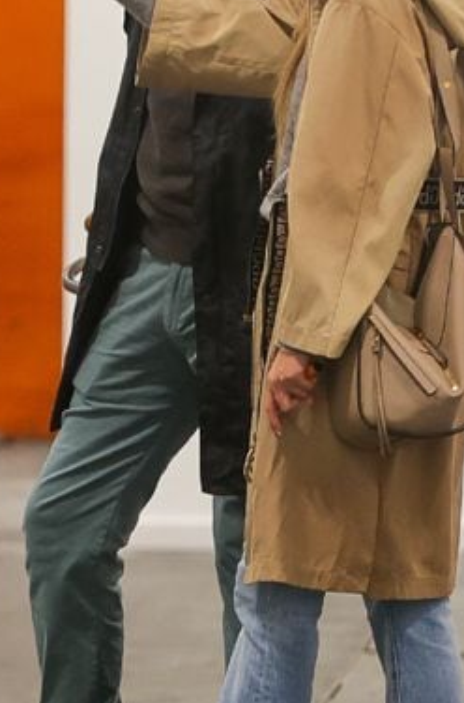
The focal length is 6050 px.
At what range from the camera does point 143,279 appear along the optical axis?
795cm

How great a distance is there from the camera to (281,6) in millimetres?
7562

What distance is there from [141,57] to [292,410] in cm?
52

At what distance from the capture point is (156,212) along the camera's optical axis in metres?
7.94

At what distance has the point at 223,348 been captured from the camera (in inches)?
306

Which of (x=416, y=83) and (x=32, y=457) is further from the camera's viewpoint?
(x=32, y=457)

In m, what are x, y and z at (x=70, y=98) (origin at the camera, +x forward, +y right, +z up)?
(14.66, -0.39, 0.61)

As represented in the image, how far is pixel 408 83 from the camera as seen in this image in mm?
7142

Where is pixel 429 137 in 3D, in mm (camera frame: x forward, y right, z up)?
(7162, 234, 254)

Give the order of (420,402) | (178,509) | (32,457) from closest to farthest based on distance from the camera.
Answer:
1. (420,402)
2. (178,509)
3. (32,457)

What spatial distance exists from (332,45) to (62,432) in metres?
1.19

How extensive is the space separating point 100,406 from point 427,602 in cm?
76

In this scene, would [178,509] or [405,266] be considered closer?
[405,266]

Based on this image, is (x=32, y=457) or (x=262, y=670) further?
(x=32, y=457)

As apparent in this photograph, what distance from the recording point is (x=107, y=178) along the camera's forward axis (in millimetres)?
7998

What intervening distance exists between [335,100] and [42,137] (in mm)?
12325

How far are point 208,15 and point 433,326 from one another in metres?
0.53

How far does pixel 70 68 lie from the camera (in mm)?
14626

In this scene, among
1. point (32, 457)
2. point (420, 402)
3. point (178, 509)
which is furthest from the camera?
point (32, 457)

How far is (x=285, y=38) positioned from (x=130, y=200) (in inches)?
21.6

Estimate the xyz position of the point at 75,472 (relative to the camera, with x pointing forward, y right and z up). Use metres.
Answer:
(7.99, -0.21, -0.16)

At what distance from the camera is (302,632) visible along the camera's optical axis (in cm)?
736

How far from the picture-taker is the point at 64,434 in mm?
8048
